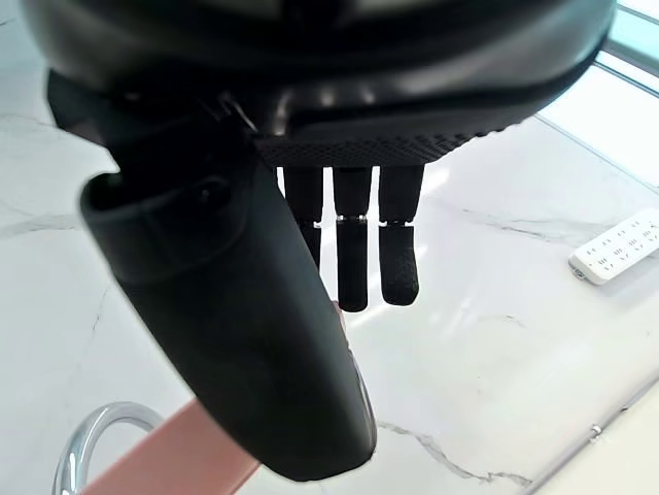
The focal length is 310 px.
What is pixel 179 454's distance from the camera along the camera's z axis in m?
0.120

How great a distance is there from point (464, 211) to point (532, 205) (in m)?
0.145

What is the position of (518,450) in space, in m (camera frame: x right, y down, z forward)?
(0.260, 0.276, 0.429)

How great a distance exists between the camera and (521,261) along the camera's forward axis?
1.926 ft

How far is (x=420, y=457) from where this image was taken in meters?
0.434

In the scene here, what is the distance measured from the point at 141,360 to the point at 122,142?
568mm

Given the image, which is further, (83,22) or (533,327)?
(533,327)

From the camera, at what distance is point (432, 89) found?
0.164 feet

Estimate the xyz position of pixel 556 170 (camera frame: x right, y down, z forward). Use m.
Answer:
(0.518, -0.190, 0.711)

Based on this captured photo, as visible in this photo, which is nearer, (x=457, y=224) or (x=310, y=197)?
(x=310, y=197)

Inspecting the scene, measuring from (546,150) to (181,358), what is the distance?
92.8 centimetres

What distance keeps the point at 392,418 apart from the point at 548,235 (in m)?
0.467

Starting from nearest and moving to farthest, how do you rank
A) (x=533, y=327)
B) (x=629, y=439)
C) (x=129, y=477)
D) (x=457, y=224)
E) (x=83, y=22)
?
1. (x=83, y=22)
2. (x=129, y=477)
3. (x=629, y=439)
4. (x=533, y=327)
5. (x=457, y=224)

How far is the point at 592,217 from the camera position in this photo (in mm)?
630

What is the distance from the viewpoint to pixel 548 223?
2.070 feet

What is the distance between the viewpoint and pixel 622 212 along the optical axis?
0.631m

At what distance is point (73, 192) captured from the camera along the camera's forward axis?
71.1 centimetres

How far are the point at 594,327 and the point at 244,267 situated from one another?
65.6 centimetres

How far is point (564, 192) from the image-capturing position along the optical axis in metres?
0.672

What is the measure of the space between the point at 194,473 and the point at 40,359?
59.3 centimetres

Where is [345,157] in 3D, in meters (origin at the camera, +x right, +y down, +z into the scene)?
(0.004, -0.029, 0.093)

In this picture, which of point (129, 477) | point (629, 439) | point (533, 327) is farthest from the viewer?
point (533, 327)

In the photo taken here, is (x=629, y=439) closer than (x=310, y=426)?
No
